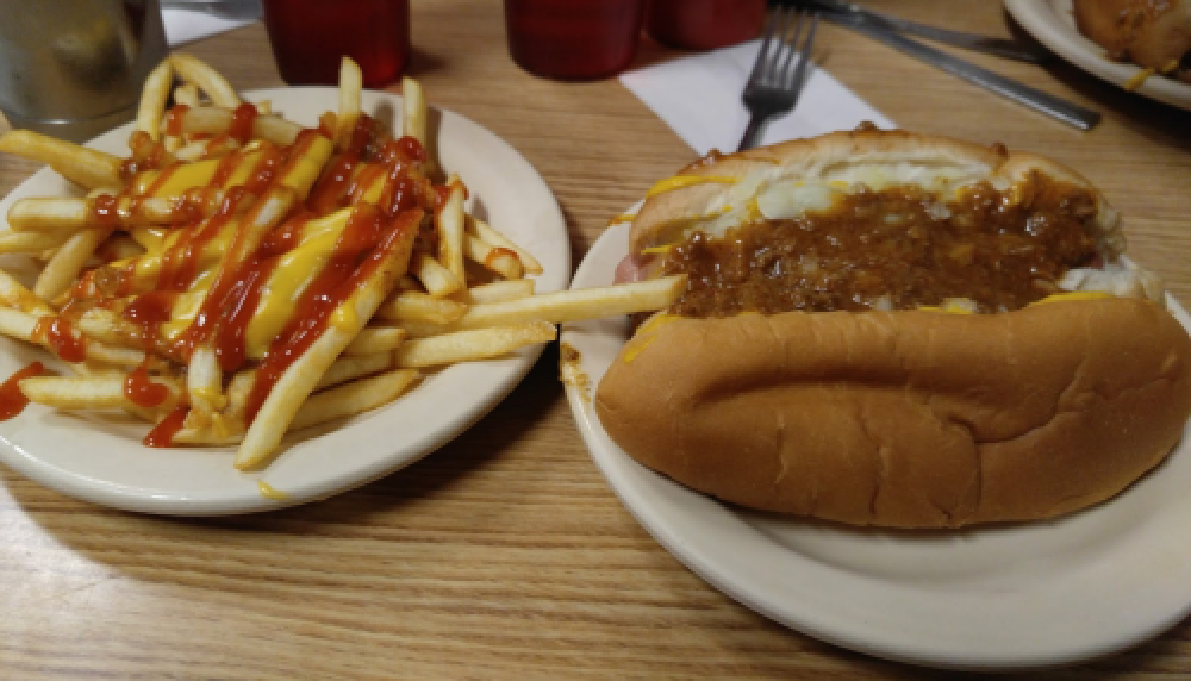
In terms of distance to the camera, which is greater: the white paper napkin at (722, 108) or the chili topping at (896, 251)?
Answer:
The white paper napkin.
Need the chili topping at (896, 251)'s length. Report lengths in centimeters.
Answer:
Roughly 11.9 cm.
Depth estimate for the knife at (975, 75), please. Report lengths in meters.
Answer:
Roughly 0.470 m.
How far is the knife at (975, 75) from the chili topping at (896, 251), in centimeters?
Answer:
Roughly 25.0 cm.
